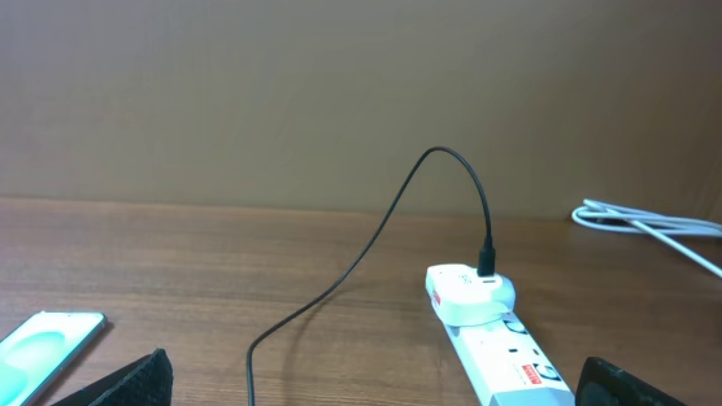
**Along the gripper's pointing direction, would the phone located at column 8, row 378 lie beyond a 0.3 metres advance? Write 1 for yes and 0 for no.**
0

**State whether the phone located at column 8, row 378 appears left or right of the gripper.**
left

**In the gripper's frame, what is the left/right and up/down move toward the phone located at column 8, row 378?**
left 0.278 metres, down 0.167 metres

